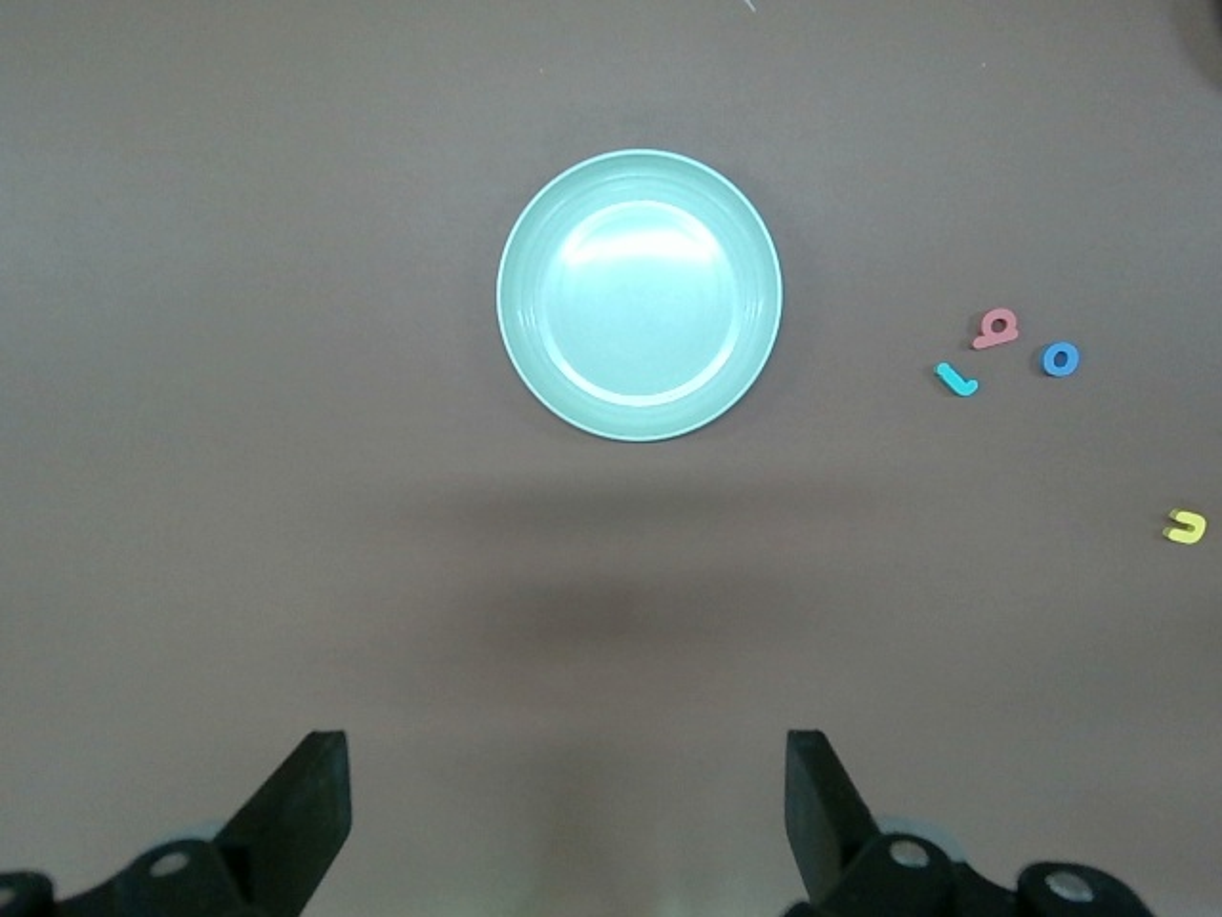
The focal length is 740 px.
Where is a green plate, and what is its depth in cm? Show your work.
Position in the image: (638, 285)
Edge pixels: (640, 149), (640, 440)
Size in the image = 440 - 149 = 291 px
Real size ≈ 19.8 cm
Depth = focal length · real size / size in the image = 740 · 19.8 / 291 = 50.4 cm
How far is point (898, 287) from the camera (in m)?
0.53
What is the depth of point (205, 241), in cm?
53.6
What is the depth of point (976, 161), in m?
0.51
